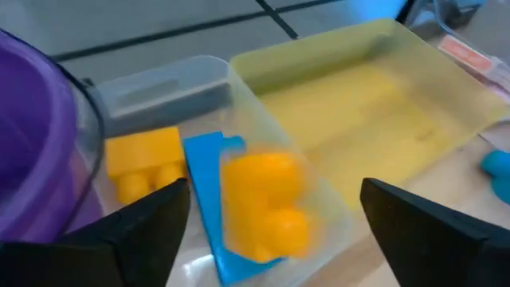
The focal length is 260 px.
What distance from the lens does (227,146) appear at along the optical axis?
236 mm

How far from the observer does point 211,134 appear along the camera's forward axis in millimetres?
241

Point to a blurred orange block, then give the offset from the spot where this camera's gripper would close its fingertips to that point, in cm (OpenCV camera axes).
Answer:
(263, 205), offset (-0.6, 2.0, 6.1)

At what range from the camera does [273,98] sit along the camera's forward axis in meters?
0.322

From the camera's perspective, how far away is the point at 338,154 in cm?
29.0

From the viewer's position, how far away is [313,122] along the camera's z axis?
0.312 metres

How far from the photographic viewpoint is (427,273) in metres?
0.072

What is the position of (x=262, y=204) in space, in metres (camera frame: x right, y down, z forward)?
(0.004, 0.039, 0.171)

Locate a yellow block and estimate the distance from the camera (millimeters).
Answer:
(143, 160), 217 millimeters

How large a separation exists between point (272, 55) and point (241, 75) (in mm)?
42

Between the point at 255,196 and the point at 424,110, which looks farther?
the point at 424,110

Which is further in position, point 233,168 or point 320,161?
point 320,161

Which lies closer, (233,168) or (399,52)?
(233,168)

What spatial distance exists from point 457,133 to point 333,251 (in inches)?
9.37

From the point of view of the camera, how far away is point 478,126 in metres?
0.292

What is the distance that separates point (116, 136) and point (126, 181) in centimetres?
5.9

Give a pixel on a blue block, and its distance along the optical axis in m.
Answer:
(209,172), 0.220 m

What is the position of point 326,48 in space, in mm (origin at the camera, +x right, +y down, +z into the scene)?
(90, -126, 331)

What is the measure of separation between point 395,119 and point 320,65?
0.120 meters

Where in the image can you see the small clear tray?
(160, 88)

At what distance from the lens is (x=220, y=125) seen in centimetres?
28.6
